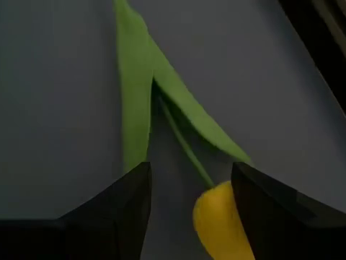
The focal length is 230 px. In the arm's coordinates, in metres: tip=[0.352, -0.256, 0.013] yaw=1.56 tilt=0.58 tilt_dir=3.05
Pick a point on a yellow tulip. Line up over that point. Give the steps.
Yellow tulip: pixel (218, 221)
Spot straight below the gripper: (191, 171)
Offset right in the image ≈ 0.008 m
Offset up in the image ≈ -0.021 m
Image right, in the arm's axes = (cos(yaw), sin(yaw)) = (cos(1.56), sin(1.56)) = (0.011, 1.000)
Image up, in the arm's axes = (-sin(yaw), cos(yaw)) = (-1.000, 0.011)
Move = offset right × image right + offset up × image up = 0.008 × (0.011, 1.000) + (-0.021) × (-1.000, 0.011) = (0.021, 0.008) m
Target = tip + move = (0.352, -0.256) + (0.021, 0.008) = (0.373, -0.248) m
Length of the move = √(0.021² + 0.008²) = 0.022 m
Lined up already (within 0.02 m)? 0.022 ≥ 0.02, so no
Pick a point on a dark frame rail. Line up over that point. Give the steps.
Dark frame rail: pixel (342, 79)
Spot straight below the gripper: (191, 171)
Offset right in the image ≈ 0.089 m
Offset up in the image ≈ 0.052 m
Image right, in the arm's axes = (cos(yaw), sin(yaw)) = (cos(1.56), sin(1.56)) = (0.011, 1.000)
Image up, in the arm's axes = (-sin(yaw), cos(yaw)) = (-1.000, 0.011)
Move = offset right × image right + offset up × image up = 0.089 × (0.011, 1.000) + 0.052 × (-1.000, 0.011) = (-0.051, 0.090) m
Target = tip + move = (0.352, -0.256) + (-0.051, 0.090) = (0.301, -0.166) m
Length of the move = √((-0.051)² + 0.090²) = 0.103 m
Lined up already (within 0.02 m)? 0.103 ≥ 0.02, so no
